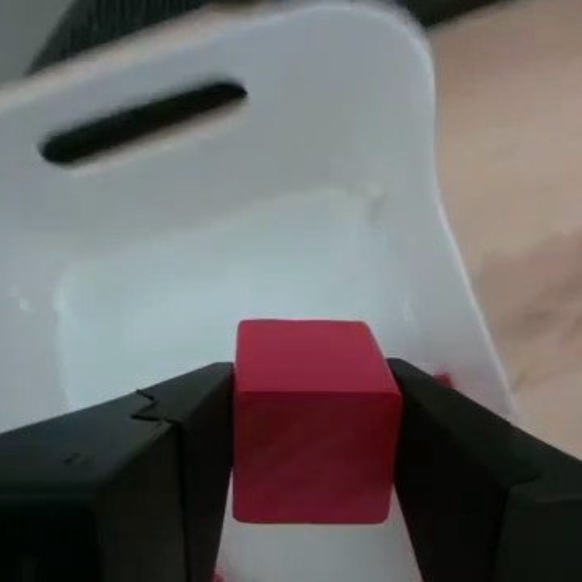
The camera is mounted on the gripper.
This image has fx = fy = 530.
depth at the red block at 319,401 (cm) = 9
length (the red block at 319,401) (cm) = 4
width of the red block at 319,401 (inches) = 1
